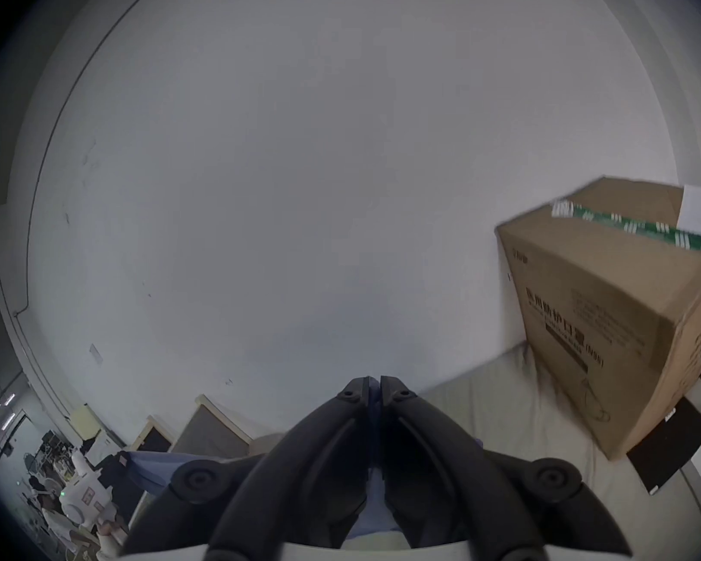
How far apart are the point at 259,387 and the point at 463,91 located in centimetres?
134.9

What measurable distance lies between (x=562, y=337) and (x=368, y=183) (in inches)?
27.21

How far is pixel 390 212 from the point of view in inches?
26.98

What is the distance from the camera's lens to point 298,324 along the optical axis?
85.0 centimetres

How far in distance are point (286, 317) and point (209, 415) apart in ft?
2.594

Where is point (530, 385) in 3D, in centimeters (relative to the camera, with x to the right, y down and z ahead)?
(59.0, 35.4, 61.7)

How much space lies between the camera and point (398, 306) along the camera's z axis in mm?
792

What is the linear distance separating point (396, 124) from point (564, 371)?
86.7cm

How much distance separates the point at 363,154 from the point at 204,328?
2.932 feet

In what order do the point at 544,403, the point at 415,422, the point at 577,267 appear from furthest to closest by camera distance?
the point at 544,403 > the point at 577,267 > the point at 415,422

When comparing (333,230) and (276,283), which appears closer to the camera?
(333,230)

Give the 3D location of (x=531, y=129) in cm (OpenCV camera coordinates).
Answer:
(54.9, -47.7, 52.0)

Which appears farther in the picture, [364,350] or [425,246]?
[364,350]

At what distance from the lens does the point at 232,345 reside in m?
0.920

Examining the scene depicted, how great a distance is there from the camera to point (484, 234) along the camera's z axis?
26.58 inches

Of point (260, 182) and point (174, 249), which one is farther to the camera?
point (174, 249)

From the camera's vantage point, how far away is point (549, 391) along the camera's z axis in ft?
1.799

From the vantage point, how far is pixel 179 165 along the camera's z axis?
68.2cm

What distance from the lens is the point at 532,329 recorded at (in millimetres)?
691

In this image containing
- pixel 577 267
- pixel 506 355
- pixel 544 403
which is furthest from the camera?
pixel 506 355

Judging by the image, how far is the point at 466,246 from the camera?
696mm

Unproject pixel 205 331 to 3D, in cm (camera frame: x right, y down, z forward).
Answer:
(-61.3, 21.1, 91.1)

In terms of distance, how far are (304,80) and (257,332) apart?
2.854 ft
